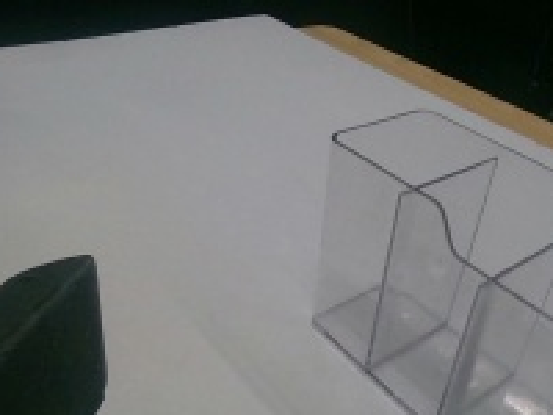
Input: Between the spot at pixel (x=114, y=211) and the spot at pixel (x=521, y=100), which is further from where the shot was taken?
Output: the spot at pixel (x=521, y=100)
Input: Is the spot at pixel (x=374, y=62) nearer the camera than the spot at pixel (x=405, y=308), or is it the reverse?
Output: the spot at pixel (x=405, y=308)
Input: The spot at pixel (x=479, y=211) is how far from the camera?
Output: about 263mm
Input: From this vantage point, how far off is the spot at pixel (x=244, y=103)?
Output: about 536mm
